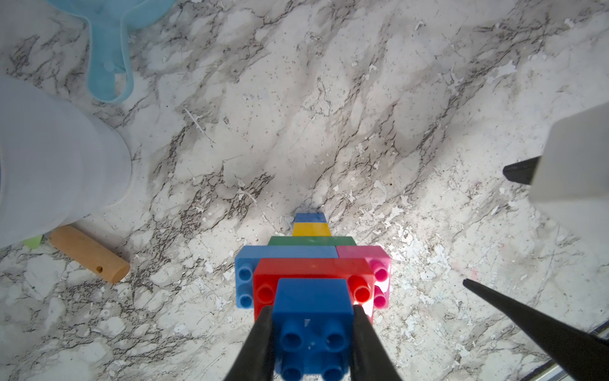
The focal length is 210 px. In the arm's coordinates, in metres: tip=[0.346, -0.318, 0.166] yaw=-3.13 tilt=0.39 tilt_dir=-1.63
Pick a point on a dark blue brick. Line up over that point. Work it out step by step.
Dark blue brick: at (312, 333)
Spot straight below the gripper: (307, 315)
Offset right in the image ≈ 0.001 m
Offset up in the image ≈ 0.007 m, after correcting for the viewing angle (in raw pixels, the point is below the landing spot)
Image right, in the arm's axes = (cos(yaw), sin(yaw)) = (cos(-3.13), sin(-3.13)) = (-1.000, -0.012)
Image up, in the arm's axes = (-sin(yaw), cos(yaw)) = (0.012, -1.000)
Move = offset right × image right + offset up × image up = 0.001 × (-1.000, -0.012) + 0.007 × (0.012, -1.000) = (-0.001, -0.007) m
Goal = tip + move = (0.346, -0.318) + (-0.001, -0.007) = (0.345, -0.325) m
Length of the move = √((-0.001)² + (-0.007)²) = 0.007 m
Lined up before moving (within 0.02 m)? 0.007 < 0.02, so yes
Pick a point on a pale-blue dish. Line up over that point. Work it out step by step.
Pale-blue dish: at (108, 50)
Spot straight below the gripper: (307, 315)
Offset right in the image ≈ -0.177 m
Offset up in the image ≈ 0.167 m
Image right, in the arm's axes = (cos(yaw), sin(yaw)) = (cos(-3.13), sin(-3.13)) = (-1.000, -0.012)
Image up, in the arm's axes = (-sin(yaw), cos(yaw)) = (0.012, -1.000)
Move = offset right × image right + offset up × image up = -0.177 × (-1.000, -0.012) + 0.167 × (0.012, -1.000) = (0.179, -0.165) m
Goal = tip + move = (0.346, -0.318) + (0.179, -0.165) = (0.525, -0.483) m
Length of the move = √(0.179² + (-0.165)²) = 0.243 m
Lined up before moving (within 0.02 m)? 0.243 ≥ 0.02, so no
